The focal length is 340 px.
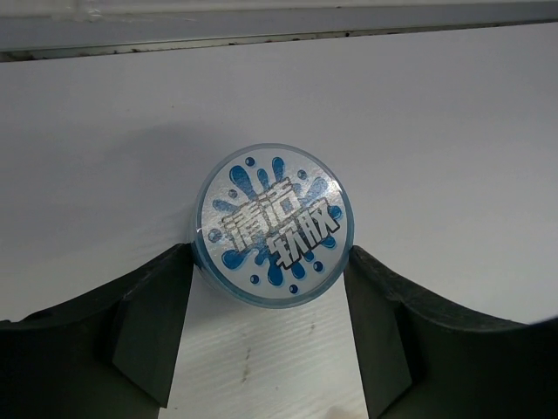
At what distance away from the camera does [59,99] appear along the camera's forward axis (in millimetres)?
175

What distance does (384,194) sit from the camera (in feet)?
0.752

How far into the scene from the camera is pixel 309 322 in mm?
194

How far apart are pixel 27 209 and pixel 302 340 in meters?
0.154

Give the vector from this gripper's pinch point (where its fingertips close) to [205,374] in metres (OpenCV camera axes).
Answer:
(-0.033, 0.064, 0.022)

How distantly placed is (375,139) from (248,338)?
0.506 feet

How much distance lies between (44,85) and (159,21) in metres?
0.079

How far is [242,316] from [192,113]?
4.63 inches

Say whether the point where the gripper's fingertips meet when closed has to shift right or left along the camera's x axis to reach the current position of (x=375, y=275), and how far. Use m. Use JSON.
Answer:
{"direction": "right", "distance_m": 0.035}

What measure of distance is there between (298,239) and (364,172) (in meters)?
0.119

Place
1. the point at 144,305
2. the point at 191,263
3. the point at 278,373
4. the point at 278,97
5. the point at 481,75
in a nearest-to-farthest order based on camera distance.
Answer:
the point at 144,305 → the point at 191,263 → the point at 278,373 → the point at 278,97 → the point at 481,75

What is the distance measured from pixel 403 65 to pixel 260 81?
119mm

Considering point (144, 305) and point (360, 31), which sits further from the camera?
point (360, 31)

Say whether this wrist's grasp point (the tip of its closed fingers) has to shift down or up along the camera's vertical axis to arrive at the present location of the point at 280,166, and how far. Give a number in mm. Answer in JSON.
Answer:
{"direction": "up", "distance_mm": 35}

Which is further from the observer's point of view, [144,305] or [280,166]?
[280,166]

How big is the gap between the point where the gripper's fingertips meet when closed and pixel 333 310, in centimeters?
7.4

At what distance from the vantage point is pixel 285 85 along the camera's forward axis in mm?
221

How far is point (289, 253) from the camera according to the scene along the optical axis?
0.123 metres

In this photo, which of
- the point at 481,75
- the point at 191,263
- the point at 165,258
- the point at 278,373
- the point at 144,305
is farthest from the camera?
the point at 481,75

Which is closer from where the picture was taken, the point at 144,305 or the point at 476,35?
the point at 144,305

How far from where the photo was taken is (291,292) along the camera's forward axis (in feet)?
0.396

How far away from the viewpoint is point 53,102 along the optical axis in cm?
17.4

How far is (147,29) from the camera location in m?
0.206

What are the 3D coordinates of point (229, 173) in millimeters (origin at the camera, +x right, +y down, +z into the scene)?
(-19, -15, 127)

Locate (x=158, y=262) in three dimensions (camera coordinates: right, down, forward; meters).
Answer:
(-0.043, 0.017, 0.118)

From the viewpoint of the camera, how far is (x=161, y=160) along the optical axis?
0.186m

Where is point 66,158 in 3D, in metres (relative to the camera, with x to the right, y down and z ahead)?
(-0.108, -0.028, 0.170)
